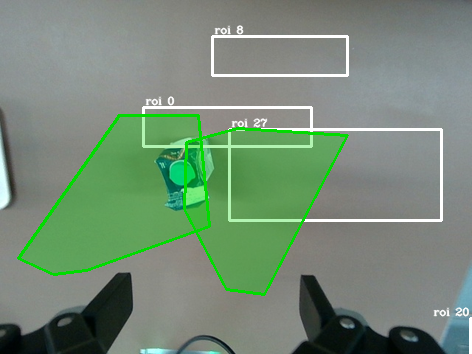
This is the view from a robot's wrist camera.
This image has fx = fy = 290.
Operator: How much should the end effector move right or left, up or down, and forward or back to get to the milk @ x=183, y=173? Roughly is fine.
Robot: 62 millimetres left, 39 millimetres up and 234 millimetres forward to get there.
